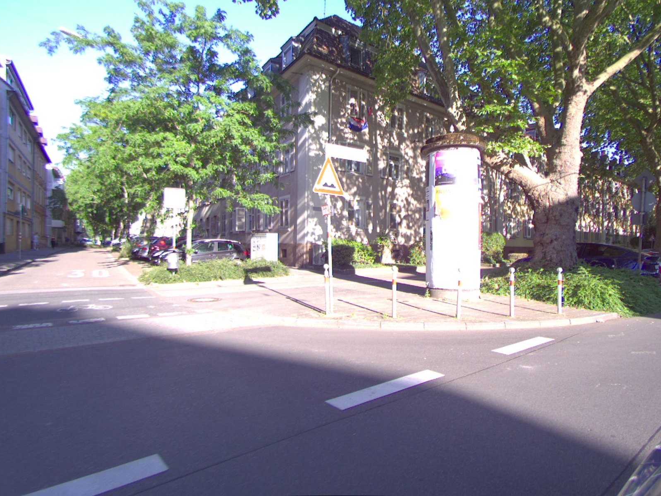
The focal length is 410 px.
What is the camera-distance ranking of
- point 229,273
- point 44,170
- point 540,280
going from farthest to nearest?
point 44,170, point 229,273, point 540,280

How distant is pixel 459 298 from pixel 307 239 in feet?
37.7

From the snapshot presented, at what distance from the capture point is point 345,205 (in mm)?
22102

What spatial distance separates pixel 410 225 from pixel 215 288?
16.1m

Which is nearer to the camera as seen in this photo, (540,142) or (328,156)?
(328,156)

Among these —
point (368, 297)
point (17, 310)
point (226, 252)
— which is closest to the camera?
point (17, 310)

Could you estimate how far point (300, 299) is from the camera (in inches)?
385

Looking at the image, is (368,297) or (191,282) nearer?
(368,297)

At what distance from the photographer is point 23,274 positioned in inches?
682

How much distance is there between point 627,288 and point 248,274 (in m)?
11.4

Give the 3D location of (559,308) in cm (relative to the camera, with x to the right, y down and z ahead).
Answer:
(489, 125, 866)

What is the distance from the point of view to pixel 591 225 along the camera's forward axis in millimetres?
45392

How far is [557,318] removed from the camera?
25.7 feet

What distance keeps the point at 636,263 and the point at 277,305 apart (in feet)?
37.3

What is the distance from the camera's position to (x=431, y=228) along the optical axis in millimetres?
10696

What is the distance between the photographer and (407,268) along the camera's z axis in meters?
20.1

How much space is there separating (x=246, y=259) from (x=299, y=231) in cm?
534

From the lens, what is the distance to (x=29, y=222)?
42.9 m

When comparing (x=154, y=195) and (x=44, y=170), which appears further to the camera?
(x=44, y=170)

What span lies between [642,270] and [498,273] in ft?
12.7

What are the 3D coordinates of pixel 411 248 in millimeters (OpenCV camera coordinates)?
(4595, -1, 23201)

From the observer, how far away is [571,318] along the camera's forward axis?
7.97m

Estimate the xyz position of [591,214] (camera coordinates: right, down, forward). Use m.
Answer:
(29.31, -3.63, 45.41)
